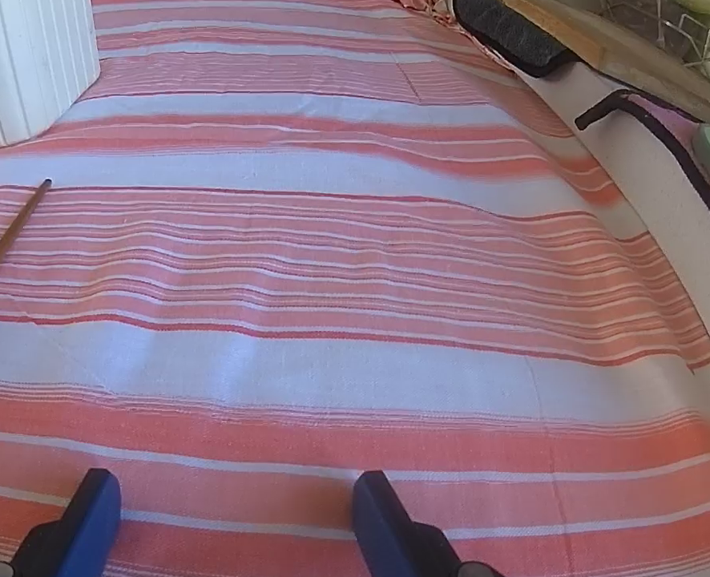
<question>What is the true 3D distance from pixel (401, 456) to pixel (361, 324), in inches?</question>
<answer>Around 1.9 in.</answer>
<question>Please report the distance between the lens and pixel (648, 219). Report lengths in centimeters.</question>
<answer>Looks like 23.0 cm.</answer>
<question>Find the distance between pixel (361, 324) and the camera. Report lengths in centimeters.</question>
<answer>Approximately 16.1 cm.</answer>
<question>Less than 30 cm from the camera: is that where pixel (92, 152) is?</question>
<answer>yep</answer>
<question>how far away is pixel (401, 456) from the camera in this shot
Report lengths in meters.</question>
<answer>The camera is 0.130 m from pixel (401, 456).</answer>
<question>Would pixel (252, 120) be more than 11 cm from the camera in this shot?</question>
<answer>yep</answer>
